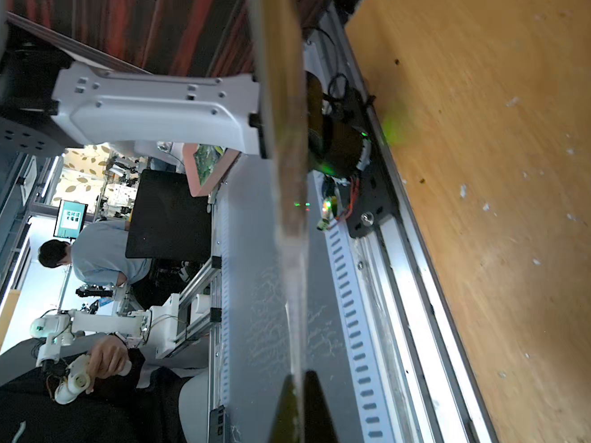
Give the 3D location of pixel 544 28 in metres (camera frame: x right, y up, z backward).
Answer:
(0.201, 0.146, -0.244)

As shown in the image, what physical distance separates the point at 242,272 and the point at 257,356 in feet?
0.554

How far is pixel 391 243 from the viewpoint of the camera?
32.7 cm

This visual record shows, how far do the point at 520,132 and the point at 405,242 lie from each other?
132 millimetres

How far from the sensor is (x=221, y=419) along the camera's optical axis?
55.5cm

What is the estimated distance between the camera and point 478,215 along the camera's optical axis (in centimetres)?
25.9

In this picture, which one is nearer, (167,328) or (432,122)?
(432,122)

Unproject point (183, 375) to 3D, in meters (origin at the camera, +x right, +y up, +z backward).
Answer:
(-0.327, -0.419, -0.873)

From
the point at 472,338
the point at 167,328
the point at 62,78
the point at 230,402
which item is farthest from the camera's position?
the point at 167,328

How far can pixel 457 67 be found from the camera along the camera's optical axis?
11.96 inches

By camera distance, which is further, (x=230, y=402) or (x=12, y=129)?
(x=230, y=402)

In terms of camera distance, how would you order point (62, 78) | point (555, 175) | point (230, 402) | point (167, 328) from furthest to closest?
1. point (167, 328)
2. point (230, 402)
3. point (62, 78)
4. point (555, 175)

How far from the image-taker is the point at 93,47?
1.793ft

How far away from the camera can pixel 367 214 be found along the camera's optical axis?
347 mm

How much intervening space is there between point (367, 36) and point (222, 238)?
528 millimetres

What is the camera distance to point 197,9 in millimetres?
518

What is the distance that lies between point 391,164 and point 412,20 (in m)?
0.171

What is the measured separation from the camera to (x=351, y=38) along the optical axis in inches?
18.58

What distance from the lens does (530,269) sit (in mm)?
221

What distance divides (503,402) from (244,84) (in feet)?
1.080

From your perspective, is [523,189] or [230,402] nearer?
[523,189]

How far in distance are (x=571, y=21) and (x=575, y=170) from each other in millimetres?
112

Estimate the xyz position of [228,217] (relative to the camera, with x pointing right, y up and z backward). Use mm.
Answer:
(-172, 10, -764)
